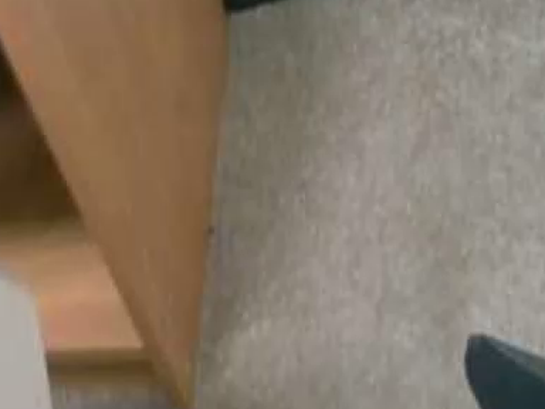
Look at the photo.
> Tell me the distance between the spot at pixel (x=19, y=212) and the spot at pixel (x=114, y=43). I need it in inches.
7.2 in
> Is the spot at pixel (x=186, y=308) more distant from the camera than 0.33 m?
Yes
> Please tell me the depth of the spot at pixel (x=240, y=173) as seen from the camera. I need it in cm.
59.6 cm
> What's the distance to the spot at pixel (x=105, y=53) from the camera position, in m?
0.384 m
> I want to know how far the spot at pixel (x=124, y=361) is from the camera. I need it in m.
0.478 m
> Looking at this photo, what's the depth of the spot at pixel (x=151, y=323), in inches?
17.0 in
